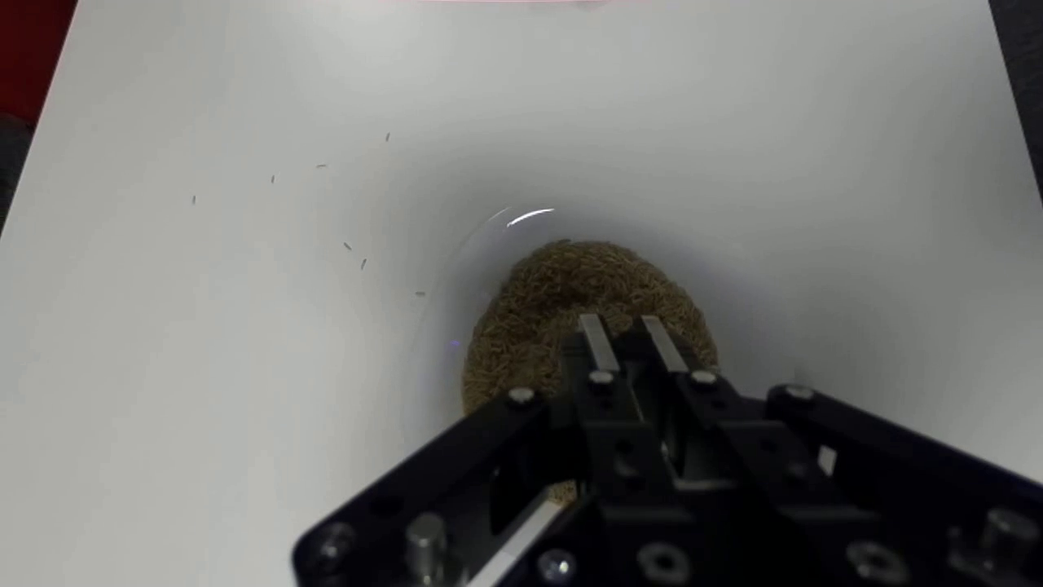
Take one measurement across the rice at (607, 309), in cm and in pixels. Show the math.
Actual span ≈ 13.6 cm
Edge pixels: (472, 335), (688, 294)
Span in the image = √((688 − 472)² + (335 − 294)²) = 220 px
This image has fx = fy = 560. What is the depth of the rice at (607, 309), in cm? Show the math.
Depth = focal length × actual span ÷ span in the image = 560 × 13.6 ÷ 220 = 34.6 cm
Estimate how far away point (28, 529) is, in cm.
37.1
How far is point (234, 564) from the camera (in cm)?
34.8
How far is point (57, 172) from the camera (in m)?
0.456
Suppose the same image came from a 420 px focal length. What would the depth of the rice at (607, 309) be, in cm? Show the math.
Depth = focal length × actual span ÷ span in the image = 420 × 13.6 ÷ 220 = 26.0 cm
